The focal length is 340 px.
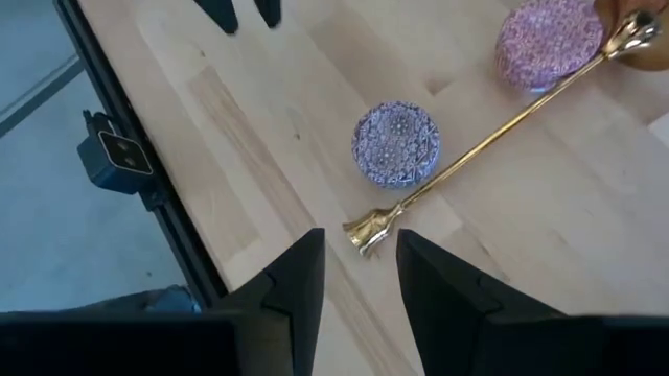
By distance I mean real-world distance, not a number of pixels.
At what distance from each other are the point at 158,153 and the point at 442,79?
277 mm

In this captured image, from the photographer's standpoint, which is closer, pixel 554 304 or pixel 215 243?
pixel 554 304

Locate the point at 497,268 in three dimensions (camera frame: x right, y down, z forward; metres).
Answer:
(0.118, 0.059, 0.243)

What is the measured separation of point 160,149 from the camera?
0.34 m

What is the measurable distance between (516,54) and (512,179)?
0.290 ft

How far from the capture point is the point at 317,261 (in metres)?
0.08

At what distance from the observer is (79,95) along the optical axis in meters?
1.49

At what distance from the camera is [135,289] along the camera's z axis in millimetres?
1217

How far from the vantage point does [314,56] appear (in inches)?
12.43

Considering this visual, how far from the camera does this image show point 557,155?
0.25 m

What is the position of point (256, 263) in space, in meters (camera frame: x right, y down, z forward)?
(-0.065, 0.066, 0.288)

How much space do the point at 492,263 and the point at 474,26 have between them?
195 millimetres

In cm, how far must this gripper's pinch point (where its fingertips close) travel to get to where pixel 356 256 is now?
16.4

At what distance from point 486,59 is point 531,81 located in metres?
0.05

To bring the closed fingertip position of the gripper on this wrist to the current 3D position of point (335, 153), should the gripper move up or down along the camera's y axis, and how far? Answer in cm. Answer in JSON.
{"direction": "up", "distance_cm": 4.7}

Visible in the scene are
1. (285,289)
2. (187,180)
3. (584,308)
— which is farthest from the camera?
(187,180)

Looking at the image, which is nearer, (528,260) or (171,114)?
(528,260)

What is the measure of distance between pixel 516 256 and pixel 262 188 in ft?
0.68

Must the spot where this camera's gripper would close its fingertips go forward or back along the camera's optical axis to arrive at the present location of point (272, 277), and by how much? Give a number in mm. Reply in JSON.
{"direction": "back", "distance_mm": 38}

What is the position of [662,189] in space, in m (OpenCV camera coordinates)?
(0.224, 0.002, 0.229)

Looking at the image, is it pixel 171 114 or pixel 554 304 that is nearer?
pixel 554 304

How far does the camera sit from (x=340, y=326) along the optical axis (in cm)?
26.1

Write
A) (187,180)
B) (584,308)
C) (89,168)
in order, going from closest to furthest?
1. (584,308)
2. (89,168)
3. (187,180)

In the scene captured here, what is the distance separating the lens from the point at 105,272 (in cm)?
126.2

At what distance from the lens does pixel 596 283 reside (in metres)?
0.23

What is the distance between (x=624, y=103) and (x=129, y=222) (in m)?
1.45

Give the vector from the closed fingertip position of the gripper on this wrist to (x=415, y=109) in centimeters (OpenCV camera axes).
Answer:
(4.8, -7.4, 13.3)
